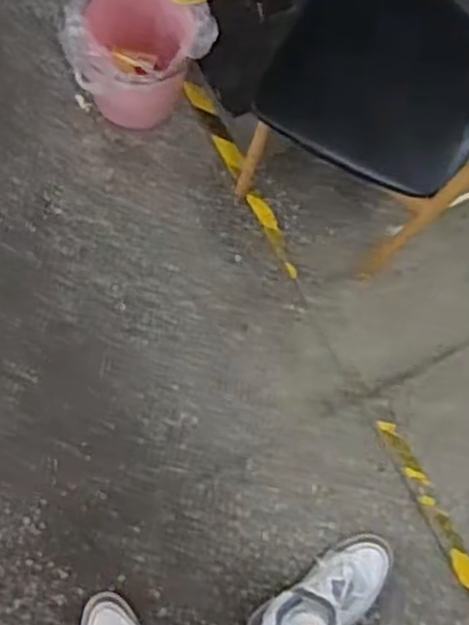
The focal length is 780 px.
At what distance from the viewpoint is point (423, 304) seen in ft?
5.056

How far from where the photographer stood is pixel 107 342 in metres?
1.464

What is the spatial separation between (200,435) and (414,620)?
0.461 meters

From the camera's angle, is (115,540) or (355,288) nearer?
(115,540)

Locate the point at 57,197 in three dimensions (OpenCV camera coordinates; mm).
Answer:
(-352, -228, 1499)

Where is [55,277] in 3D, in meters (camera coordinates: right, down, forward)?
(-0.345, -0.068, 1.469)

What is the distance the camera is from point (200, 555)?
1.410 metres

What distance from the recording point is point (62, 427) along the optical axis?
4.652 ft

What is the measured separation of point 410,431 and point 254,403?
0.298 meters

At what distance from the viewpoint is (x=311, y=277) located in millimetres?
1556

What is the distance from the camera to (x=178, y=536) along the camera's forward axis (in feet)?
4.637

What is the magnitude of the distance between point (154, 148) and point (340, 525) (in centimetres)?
77.9

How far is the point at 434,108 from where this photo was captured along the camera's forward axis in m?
1.179

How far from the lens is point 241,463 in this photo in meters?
1.461

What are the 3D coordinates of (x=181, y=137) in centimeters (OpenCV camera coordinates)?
(-10.7, -35.3, 153.3)

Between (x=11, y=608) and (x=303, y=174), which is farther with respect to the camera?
(x=303, y=174)

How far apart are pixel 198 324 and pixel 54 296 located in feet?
0.918

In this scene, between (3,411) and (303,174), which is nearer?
(3,411)

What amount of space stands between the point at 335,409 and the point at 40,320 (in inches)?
22.44

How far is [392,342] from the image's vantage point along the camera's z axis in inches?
60.27

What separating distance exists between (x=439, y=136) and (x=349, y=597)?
2.456 feet
